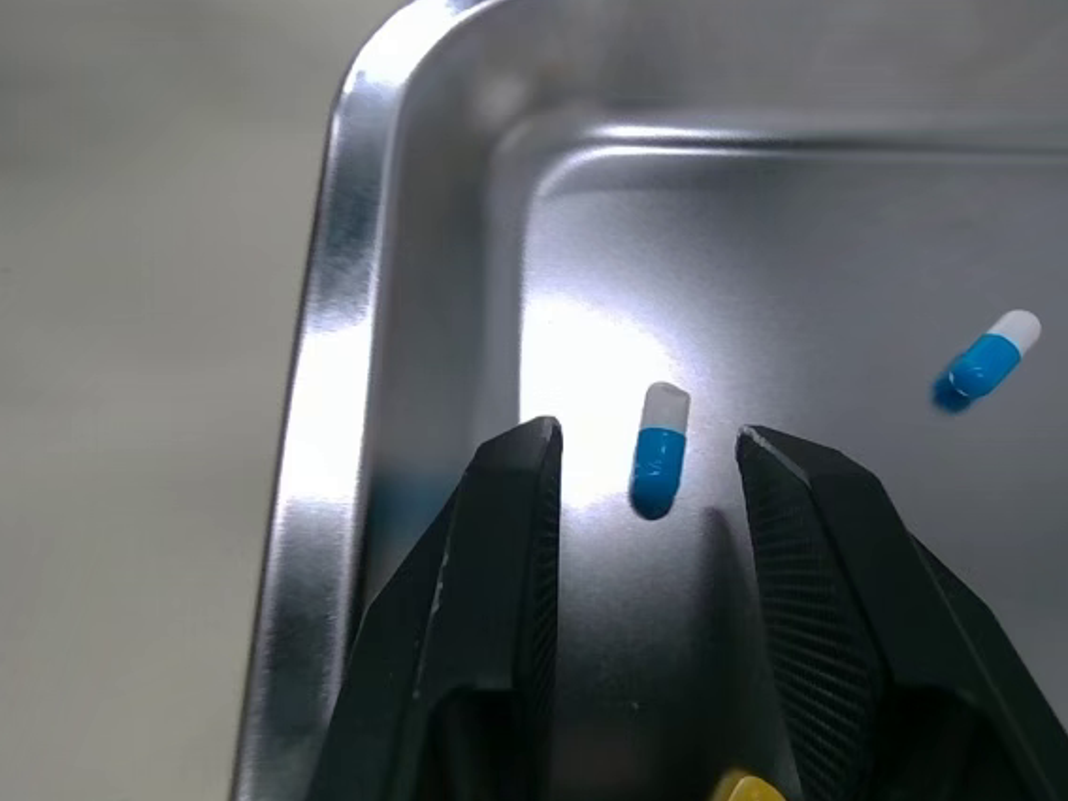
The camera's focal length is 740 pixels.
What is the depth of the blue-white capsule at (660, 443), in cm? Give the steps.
Physical size ≈ 2.4 cm
Opposite edges: (650, 519), (669, 385)
Size in pixels = √((669 - 650)² + (519 - 385)²) = 135 px
Depth = focal length × physical size / size in pixels = 740 × 2.4 / 135 = 13.2 cm
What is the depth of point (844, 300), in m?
0.139
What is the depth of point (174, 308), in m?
0.131
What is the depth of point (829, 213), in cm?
14.7
